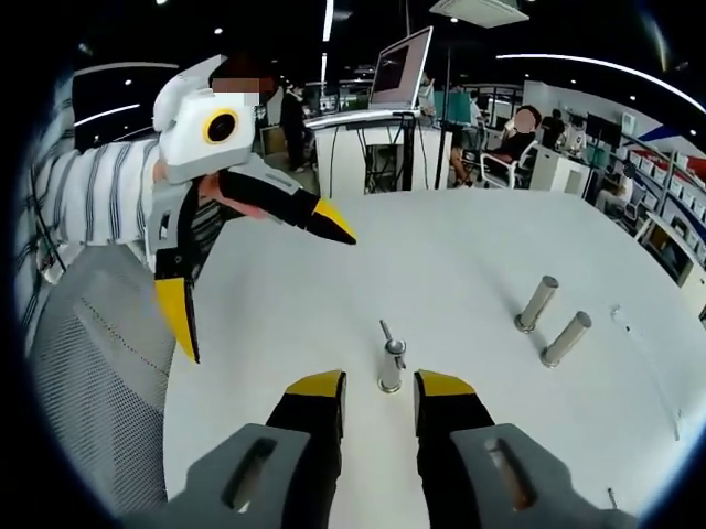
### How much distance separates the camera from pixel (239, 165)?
Looks like 168 mm.

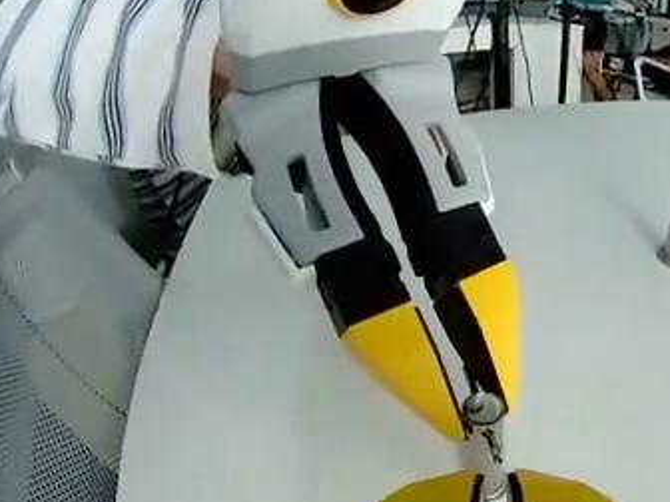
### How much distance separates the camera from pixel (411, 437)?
Looks like 184 mm.

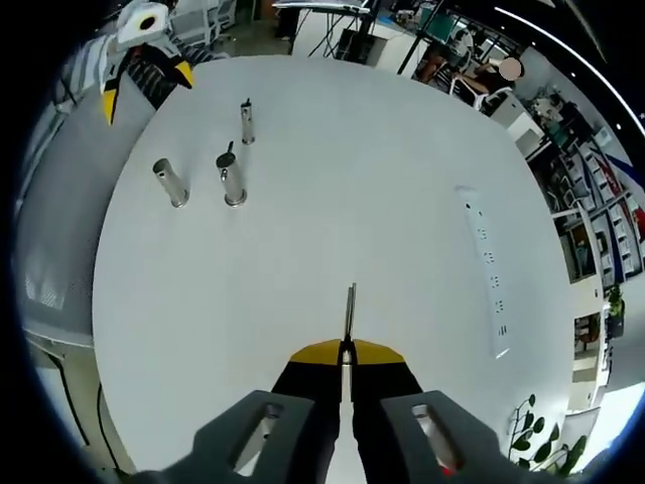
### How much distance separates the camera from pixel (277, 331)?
Looks like 187 mm.

